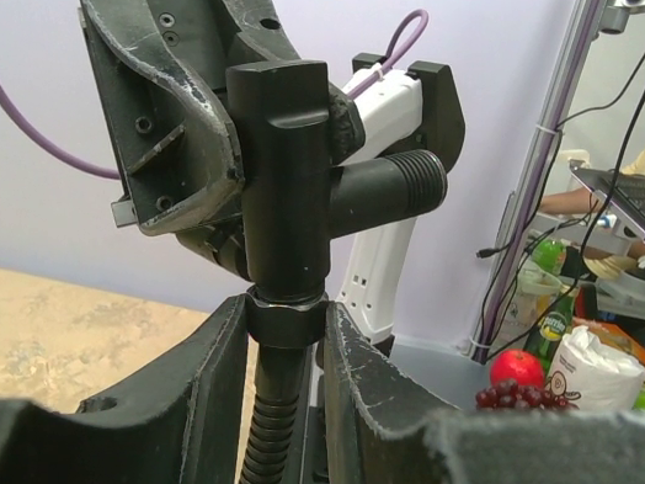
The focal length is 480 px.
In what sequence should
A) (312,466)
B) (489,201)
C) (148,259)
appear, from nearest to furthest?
(312,466), (489,201), (148,259)

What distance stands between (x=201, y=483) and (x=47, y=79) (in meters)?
0.899

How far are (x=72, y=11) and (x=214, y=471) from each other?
87.7cm

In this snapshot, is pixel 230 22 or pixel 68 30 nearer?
pixel 230 22

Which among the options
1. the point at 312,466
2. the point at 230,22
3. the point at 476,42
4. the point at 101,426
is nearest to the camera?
the point at 101,426

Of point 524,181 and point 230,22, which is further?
point 524,181

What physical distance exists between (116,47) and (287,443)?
135 mm

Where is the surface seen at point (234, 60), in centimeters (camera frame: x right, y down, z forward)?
(-3.1, -6.4, 16.7)

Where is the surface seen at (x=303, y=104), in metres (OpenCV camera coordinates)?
(-0.004, -0.032, 0.111)

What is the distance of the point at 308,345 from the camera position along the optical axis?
0.137 metres

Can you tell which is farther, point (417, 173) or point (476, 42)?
point (476, 42)

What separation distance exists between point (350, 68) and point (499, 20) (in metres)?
0.238

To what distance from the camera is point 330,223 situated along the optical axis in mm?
127

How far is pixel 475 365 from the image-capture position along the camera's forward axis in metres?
0.853

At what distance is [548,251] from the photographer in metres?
1.024

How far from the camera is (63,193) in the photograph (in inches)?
33.43

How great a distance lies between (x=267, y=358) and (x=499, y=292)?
0.771 metres

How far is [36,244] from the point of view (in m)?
0.880

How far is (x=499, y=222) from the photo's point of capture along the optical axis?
825mm

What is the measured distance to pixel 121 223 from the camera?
0.576 feet

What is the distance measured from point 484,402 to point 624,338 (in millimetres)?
399

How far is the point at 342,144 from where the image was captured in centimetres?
11.8

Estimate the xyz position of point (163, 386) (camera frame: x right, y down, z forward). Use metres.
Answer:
(-0.027, 0.025, 0.082)
